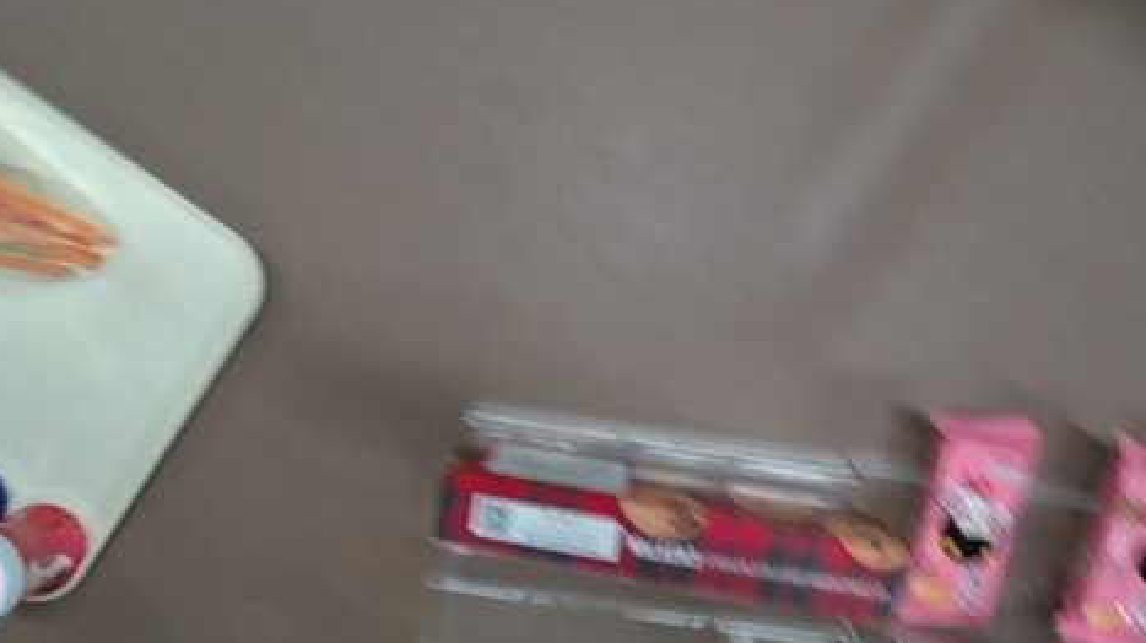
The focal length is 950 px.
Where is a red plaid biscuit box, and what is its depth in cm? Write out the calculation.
Pixel: (585, 514)
Opposite edges: (443, 487), (901, 572)
Size in pixels = √((901 − 443)² + (572 − 487)²) = 466 px
Physical size ≈ 23.3 cm
Distance from the camera = focal length × physical size ÷ size in pixels = 950 × 23.3 ÷ 466 = 47.5 cm
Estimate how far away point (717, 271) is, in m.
0.574
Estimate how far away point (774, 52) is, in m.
0.563
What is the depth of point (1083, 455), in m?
0.585
